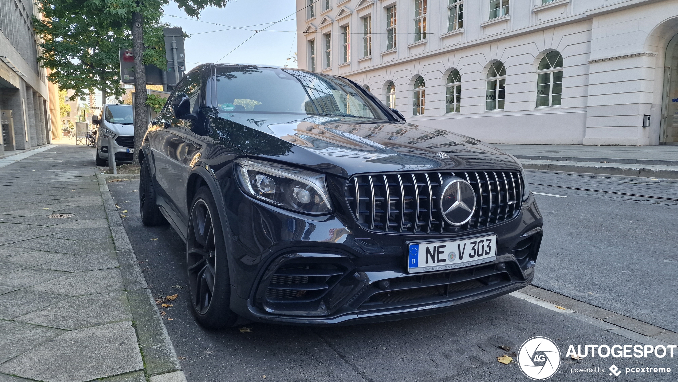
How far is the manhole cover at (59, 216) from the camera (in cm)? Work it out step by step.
Opposite edges: (47, 216), (74, 215)
Physical size ~ 30.5 cm
Apparent size = sqrt((74 - 47)**2 + (216 - 215)**2) = 27 px
Focal length ~ 480 px
Distance from the camera = focal length * physical size / apparent size = 480 * 30.5 / 27 = 542.2 cm
